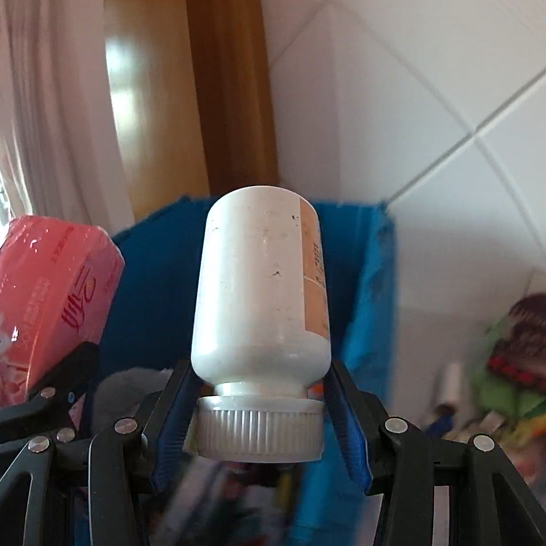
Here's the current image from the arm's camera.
Imagine arms parked at each side of the frame. Which arm, left or right, would need to stretch more to reach the open blue container located at [368, 303]?

Left

If a marble started at the open blue container located at [368, 303] and rolled straight toward the left edge of the photo, would it cross the photo's centre line?

Yes

